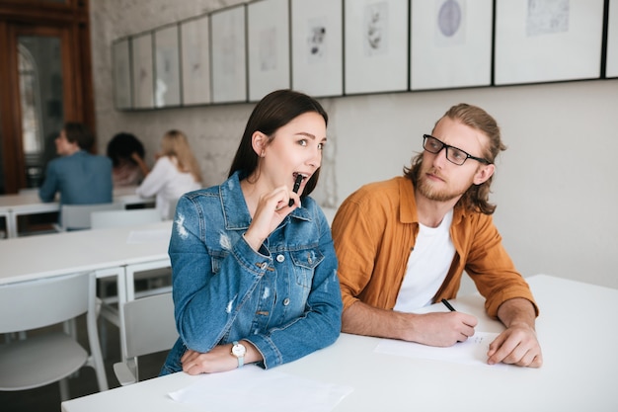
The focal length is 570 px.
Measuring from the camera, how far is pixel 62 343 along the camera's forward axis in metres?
2.14

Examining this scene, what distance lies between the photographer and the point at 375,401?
1.07 metres

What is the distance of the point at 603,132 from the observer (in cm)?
229

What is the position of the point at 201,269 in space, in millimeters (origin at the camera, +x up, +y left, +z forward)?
(-140, 237, 1261)

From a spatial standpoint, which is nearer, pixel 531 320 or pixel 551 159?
pixel 531 320

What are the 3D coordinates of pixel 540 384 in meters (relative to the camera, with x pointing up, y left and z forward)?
(-0.37, -0.47, 1.17)

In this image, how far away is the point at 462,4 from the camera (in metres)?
2.71

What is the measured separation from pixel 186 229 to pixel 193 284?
12cm

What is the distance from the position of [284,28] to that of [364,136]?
103 centimetres

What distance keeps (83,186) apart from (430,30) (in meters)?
2.76

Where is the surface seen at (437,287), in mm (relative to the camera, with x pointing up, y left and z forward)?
(-269, -429, 1896)

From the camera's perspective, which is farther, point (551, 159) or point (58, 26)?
point (58, 26)

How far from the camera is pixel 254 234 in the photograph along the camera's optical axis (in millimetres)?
1194

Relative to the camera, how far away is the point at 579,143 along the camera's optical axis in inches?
93.6

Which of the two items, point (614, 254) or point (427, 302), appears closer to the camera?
point (427, 302)

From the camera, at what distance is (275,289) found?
1.34 m

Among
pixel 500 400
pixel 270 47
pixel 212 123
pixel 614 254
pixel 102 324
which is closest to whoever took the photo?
pixel 500 400

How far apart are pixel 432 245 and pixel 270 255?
69cm

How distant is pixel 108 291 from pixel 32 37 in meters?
3.39

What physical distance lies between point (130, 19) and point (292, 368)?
5457 millimetres

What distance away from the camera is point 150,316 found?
162cm

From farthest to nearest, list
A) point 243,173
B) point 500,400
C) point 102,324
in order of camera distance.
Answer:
point 102,324 > point 243,173 > point 500,400

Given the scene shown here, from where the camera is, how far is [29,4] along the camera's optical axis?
5.92 metres
